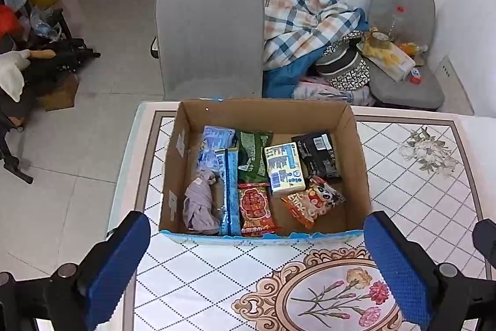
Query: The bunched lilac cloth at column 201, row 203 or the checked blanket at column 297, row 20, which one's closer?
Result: The bunched lilac cloth.
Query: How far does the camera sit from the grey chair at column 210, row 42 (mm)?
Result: 923 millimeters.
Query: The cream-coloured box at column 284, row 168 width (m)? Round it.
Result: 0.06 meters.
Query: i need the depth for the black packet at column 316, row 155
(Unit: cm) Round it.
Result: 54 centimeters.
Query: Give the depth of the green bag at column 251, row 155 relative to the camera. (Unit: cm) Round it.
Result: 51 centimeters.
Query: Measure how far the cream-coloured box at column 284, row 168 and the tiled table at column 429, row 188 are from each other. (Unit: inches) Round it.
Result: 14 inches.
